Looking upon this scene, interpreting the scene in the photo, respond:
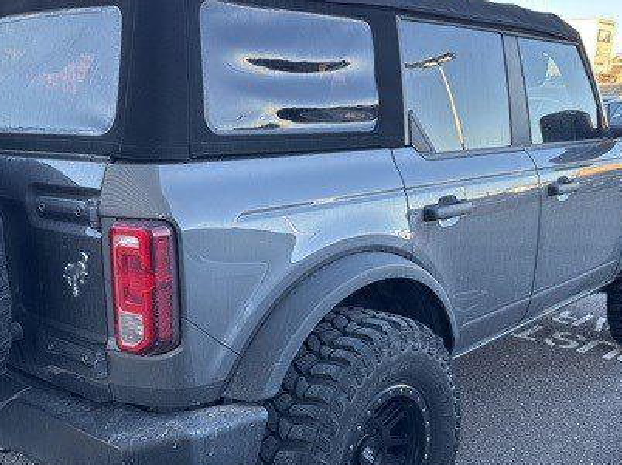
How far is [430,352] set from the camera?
2.46 meters

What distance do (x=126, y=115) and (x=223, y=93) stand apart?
30 cm

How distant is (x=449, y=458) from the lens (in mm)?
2592

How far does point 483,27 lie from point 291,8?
1.25 metres

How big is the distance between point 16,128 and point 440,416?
5.66 ft

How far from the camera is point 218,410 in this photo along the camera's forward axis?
198 centimetres

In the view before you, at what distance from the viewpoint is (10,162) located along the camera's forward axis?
2.18 m

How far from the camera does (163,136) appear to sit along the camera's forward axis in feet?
6.28

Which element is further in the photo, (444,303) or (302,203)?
(444,303)

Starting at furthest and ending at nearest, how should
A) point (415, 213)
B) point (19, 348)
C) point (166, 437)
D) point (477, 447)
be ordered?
point (477, 447), point (415, 213), point (19, 348), point (166, 437)

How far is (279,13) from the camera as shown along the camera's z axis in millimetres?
2290

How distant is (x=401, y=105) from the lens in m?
2.71

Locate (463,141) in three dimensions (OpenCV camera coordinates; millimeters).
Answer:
(619, -369, 3040)

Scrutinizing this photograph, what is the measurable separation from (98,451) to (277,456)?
52 cm

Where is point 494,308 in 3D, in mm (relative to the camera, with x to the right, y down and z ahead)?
(800, 334, 3215)

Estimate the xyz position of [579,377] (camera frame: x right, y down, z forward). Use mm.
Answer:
(1598, 870, 4380)

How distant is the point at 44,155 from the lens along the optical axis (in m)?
2.15

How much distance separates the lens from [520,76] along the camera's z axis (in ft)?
11.4

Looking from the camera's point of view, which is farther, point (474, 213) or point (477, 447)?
point (477, 447)

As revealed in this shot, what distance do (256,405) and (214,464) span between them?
0.21 meters

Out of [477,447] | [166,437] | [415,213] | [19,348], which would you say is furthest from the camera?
[477,447]

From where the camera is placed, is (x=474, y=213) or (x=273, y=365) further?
(x=474, y=213)

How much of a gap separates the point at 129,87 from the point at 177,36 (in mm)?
187
